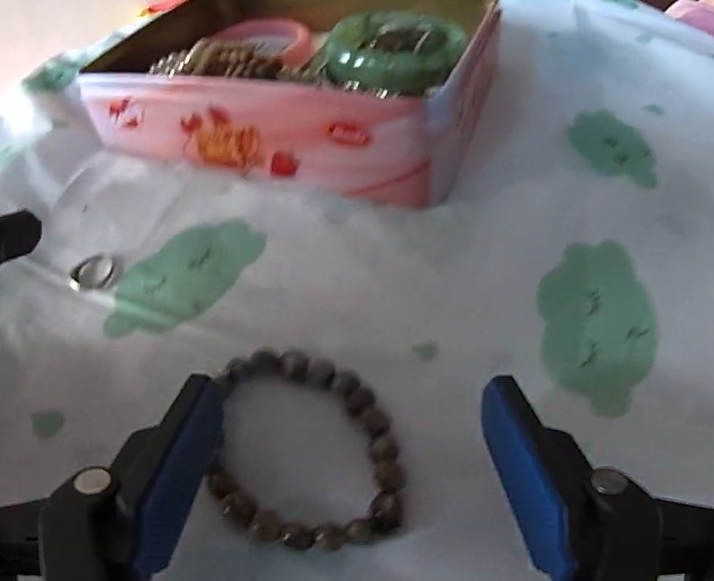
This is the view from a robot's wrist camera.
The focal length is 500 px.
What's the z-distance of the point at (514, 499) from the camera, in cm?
8.8 cm
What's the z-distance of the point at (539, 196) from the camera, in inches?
7.3 in
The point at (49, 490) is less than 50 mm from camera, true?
no
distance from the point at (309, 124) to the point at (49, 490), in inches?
6.1 in
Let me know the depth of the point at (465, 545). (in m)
0.108 m
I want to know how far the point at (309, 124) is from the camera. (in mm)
176 mm
